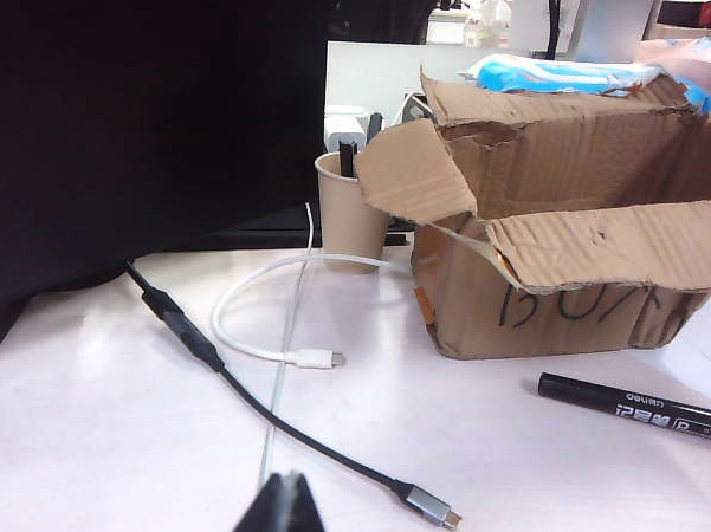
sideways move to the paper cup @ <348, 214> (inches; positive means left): -0.4
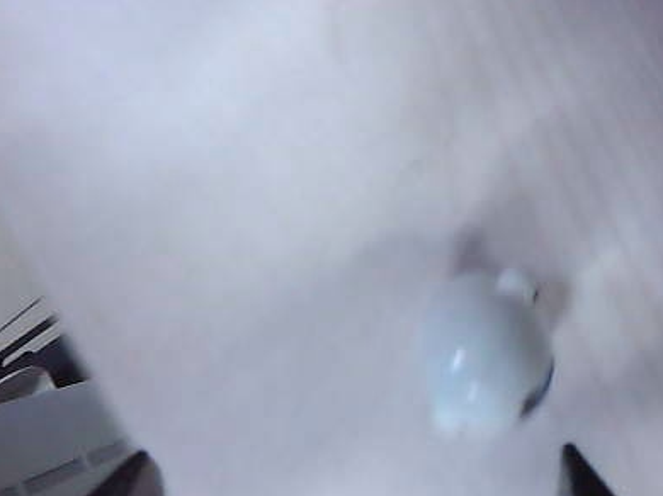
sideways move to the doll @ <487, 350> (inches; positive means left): -0.6
